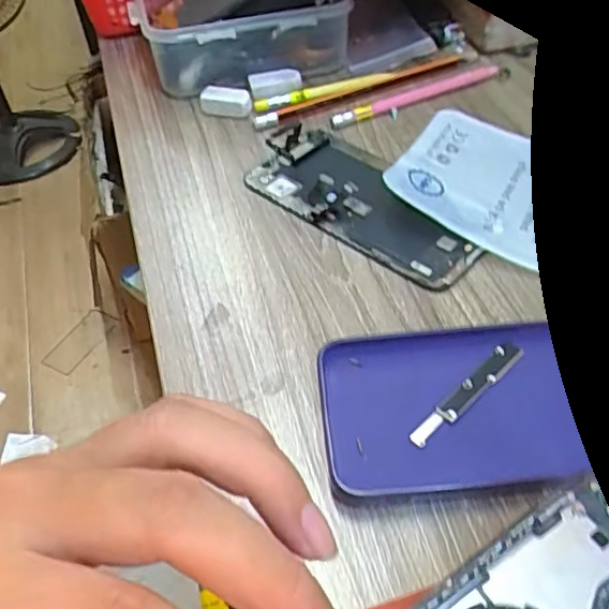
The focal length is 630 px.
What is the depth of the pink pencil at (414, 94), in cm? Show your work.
Opposite edges: (331, 124), (500, 67)
Physical span across the line of sight ≈ 11.6 cm
Apparent span = √((500 - 331)² + (124 - 67)²) = 178 px
Distance from the camera = focal length × physical span / apparent span = 630 × 11.6 / 178 = 41.1 cm
